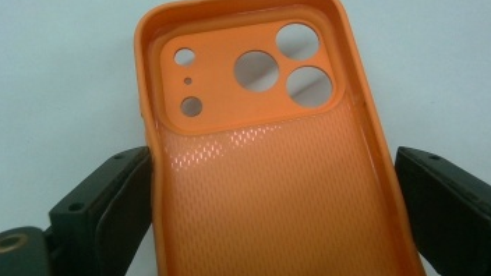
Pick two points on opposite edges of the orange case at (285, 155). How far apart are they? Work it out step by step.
True size: about 6.5 cm
Edge pixels: (156, 170), (386, 145)
Size in pixels = sqrt((386 - 156)^2 + (170 - 145)^2) = 231 px
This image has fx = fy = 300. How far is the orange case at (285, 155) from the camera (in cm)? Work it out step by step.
Depth = focal length * true size / size in pixels = 300 * 6.5 / 231 = 8.4 cm
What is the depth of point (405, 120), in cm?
12.2
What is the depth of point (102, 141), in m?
0.12
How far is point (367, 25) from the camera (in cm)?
13.6
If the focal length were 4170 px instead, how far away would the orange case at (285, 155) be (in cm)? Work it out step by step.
Depth = focal length * true size / size in pixels = 4170 * 6.5 / 231 = 117.3 cm
